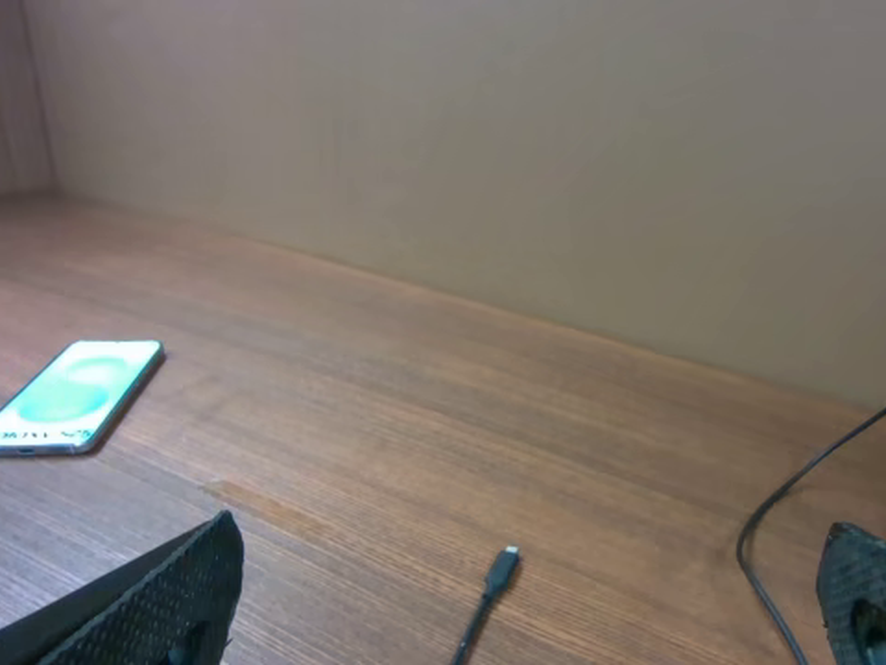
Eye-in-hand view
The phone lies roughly 43.1cm from the fingertips.
